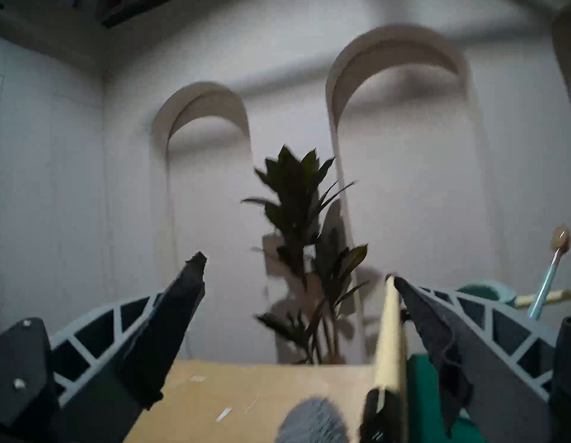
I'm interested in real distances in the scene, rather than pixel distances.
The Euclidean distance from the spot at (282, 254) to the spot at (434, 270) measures 0.87 m.
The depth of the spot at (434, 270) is 1.57 m.
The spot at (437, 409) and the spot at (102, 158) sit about 2.45 m from each other.
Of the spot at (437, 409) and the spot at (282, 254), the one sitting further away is the spot at (282, 254).
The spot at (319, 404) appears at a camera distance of 0.51 m.
